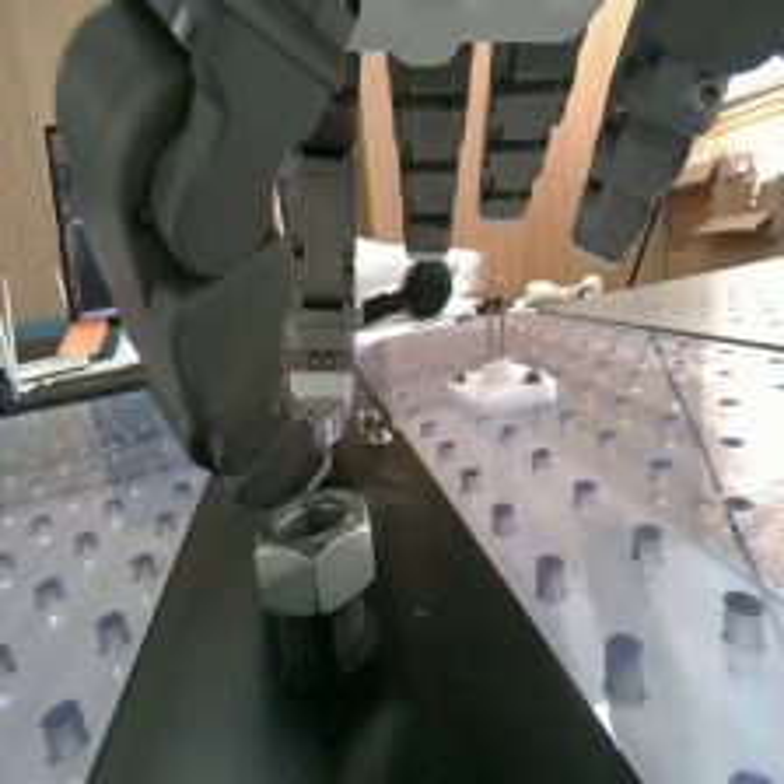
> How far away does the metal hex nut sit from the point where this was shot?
2.8 inches
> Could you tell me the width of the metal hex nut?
0.7 inches
